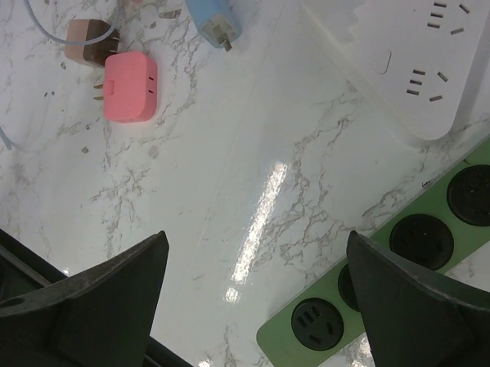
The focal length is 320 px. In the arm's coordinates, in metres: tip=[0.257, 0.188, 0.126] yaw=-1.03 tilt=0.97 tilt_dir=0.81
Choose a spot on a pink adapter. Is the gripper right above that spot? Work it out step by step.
Pink adapter: at (132, 71)
Going straight down, the gripper lands at: (309, 229)
Gap right in the image ≈ -0.165 m
Gap up in the image ≈ 0.149 m
Image right, in the arm's axes = (cos(yaw), sin(yaw)) = (cos(-1.03), sin(-1.03)) = (0.515, -0.857)
Image up, in the arm's axes = (-sin(yaw), cos(yaw)) = (0.857, 0.515)
Move = gap right × image right + gap up × image up = -0.165 × (0.515, -0.857) + 0.149 × (0.857, 0.515) = (0.043, 0.218) m
Target = tip + move = (0.257, 0.188) + (0.043, 0.218) = (0.300, 0.406) m
Distance to move = √(0.043² + 0.218²) = 0.222 m
Lined up (within 0.02 m)? 0.222 ≥ 0.02, so no
